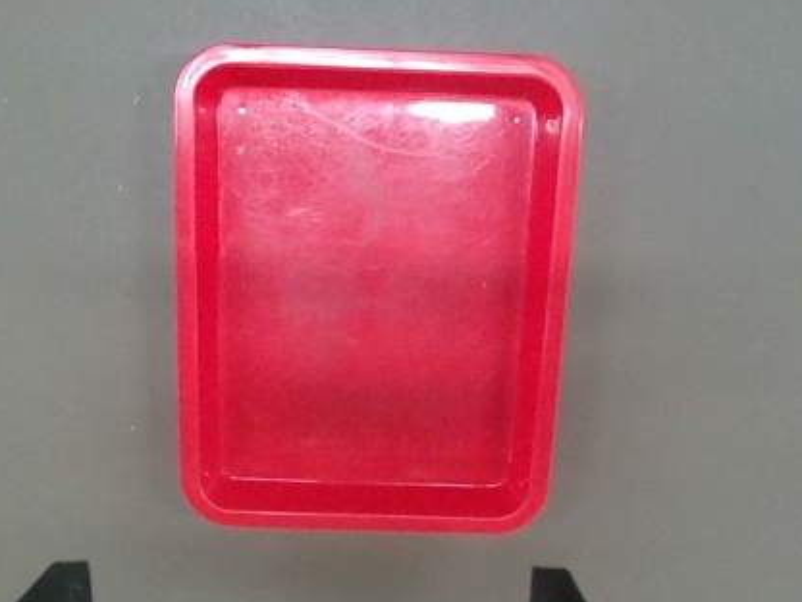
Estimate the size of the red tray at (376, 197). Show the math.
True span ≈ 32.9 cm
Opposite edges: (366, 527), (381, 51)
Span in pixels = √((381 - 366)² + (527 - 51)²) = 476 px
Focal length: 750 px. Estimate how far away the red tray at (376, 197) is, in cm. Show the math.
Distance from the camera = focal length × true span / span in pixels = 750 × 32.9 / 476 = 51.8 cm
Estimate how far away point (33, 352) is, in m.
0.54
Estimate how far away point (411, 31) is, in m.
0.50
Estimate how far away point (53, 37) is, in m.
0.50
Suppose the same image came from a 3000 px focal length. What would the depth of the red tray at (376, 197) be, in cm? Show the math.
Distance from the camera = focal length × true span / span in pixels = 3000 × 32.9 / 476 = 207.4 cm
